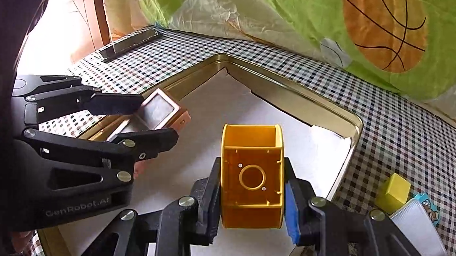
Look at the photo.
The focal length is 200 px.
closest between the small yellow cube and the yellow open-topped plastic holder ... the yellow open-topped plastic holder
